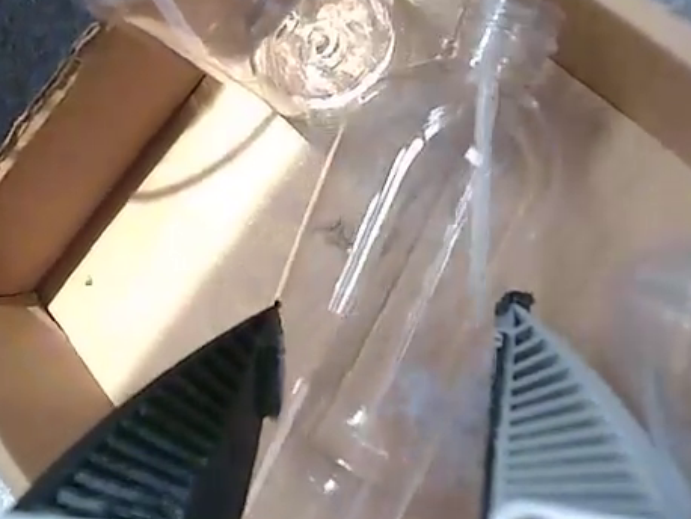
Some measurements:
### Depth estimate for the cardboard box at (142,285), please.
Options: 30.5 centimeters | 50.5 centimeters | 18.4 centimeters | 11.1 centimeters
18.4 centimeters

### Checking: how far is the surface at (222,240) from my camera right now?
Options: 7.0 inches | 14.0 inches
7.0 inches

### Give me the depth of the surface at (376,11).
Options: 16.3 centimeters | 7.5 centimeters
16.3 centimeters

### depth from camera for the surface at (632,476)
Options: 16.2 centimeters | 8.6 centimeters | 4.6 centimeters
8.6 centimeters

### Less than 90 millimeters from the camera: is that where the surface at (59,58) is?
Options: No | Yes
No

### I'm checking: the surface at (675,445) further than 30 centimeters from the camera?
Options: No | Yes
No

